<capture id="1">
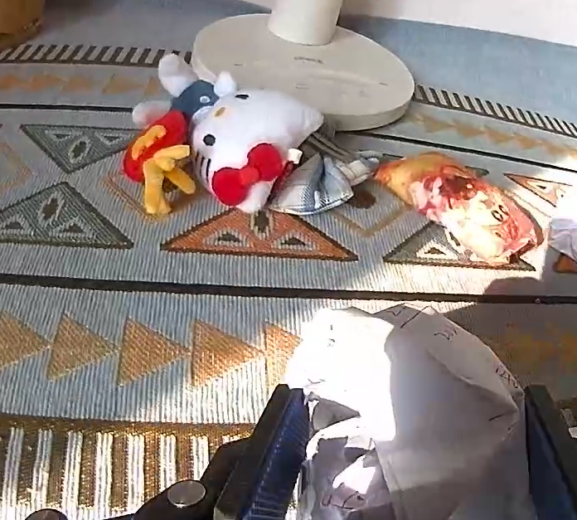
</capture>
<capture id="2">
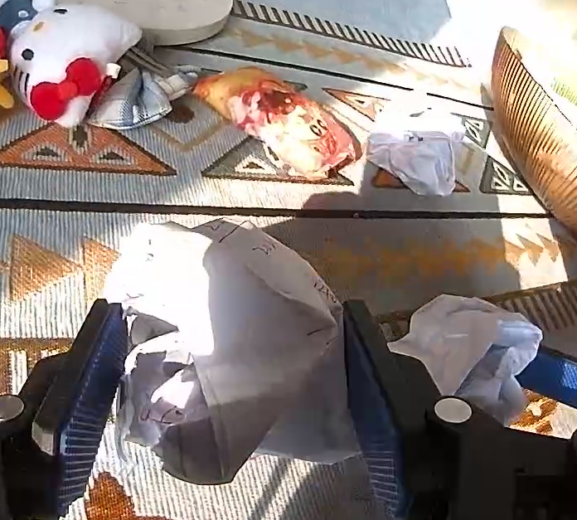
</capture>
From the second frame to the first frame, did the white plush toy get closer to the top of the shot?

no

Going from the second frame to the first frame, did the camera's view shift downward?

no

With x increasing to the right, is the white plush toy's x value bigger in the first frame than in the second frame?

yes

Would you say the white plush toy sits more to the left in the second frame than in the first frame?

yes

